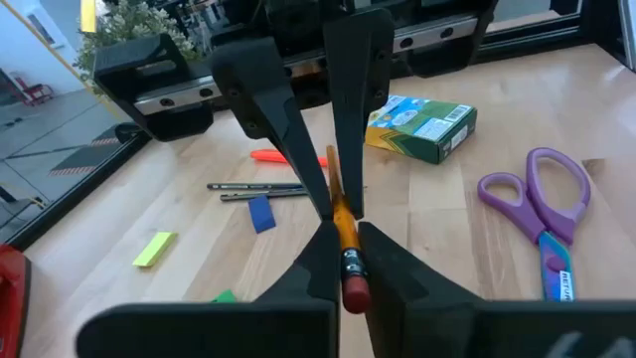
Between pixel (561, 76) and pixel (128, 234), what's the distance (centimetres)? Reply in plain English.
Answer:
distance from pixel (561, 76) to pixel (128, 234) is roughly 55.2 cm
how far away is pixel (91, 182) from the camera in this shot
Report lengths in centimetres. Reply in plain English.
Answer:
Looking through the camera, pixel (91, 182) is about 51.0 cm away.
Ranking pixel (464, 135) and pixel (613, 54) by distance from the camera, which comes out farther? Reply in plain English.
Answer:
Ranking pixel (464, 135) and pixel (613, 54) by depth, the farther comes out as pixel (613, 54).
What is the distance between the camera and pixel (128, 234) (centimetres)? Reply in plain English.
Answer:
Pixel (128, 234) is at a depth of 38.0 cm.
